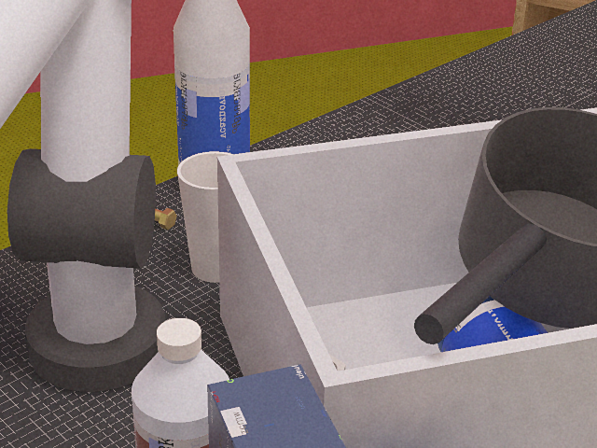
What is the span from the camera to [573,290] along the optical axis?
896 millimetres

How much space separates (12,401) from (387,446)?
1.150ft

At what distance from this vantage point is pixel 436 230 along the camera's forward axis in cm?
106.6

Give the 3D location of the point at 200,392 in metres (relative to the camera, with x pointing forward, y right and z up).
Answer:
(0.784, -0.067, -0.115)

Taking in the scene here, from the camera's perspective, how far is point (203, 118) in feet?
3.809

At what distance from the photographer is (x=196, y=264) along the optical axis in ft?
3.614

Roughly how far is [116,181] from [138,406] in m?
0.193

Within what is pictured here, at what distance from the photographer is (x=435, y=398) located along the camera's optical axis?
2.514 feet

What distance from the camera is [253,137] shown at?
2984 mm

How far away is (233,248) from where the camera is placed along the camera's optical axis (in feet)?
3.139

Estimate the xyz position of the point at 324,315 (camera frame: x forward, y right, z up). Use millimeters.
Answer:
(1062, 24, -85)

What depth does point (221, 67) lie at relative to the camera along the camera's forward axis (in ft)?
3.712

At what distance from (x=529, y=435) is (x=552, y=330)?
251 millimetres

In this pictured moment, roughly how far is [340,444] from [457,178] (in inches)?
17.23

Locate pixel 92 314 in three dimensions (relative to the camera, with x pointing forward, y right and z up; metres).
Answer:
(0.955, -0.171, -0.075)

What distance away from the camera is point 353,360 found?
39.77 inches

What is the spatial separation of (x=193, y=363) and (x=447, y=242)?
0.371 metres
